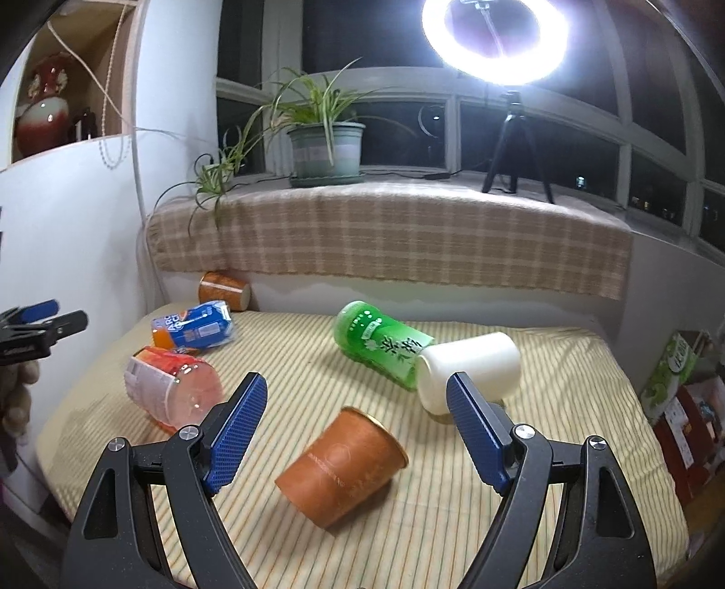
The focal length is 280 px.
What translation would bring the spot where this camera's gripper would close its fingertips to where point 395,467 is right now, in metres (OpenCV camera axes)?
(0.027, 0.086, 0.049)

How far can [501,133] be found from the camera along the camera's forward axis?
348 millimetres

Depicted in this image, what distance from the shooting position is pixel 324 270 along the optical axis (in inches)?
17.10

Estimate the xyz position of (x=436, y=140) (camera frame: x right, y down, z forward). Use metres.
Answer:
(0.312, -0.636, 0.938)

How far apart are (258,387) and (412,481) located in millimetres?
175

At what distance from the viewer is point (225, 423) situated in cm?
7.8

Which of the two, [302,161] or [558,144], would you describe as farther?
[558,144]

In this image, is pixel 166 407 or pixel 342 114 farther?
pixel 342 114

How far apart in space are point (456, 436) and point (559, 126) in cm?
126.7

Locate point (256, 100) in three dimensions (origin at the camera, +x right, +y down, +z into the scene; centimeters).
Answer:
(-38.4, -76.5, 81.1)

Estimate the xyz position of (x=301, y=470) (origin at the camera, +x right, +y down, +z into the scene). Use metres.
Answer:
(-0.038, 0.116, 0.164)

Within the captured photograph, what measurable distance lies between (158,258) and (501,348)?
2.108 ft

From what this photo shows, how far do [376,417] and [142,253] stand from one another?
0.576 m

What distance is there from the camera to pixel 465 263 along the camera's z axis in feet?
1.244

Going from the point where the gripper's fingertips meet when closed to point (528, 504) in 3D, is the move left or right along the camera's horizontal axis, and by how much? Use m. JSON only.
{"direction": "right", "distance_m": 0.039}

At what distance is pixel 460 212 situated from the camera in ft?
1.143

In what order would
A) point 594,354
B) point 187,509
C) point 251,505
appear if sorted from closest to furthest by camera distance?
point 187,509
point 251,505
point 594,354

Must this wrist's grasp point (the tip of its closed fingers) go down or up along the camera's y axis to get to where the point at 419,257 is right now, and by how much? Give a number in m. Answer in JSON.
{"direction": "up", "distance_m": 0.100}

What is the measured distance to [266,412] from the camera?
0.901 feet

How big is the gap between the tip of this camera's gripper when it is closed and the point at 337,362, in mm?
223

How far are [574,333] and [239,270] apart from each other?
1.920ft

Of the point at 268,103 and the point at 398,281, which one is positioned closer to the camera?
the point at 398,281

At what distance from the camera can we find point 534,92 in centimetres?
71.7

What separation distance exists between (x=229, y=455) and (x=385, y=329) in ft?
0.810

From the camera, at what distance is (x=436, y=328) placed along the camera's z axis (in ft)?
1.327

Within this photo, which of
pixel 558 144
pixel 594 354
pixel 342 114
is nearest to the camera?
pixel 594 354

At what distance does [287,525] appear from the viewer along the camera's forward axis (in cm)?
16.3
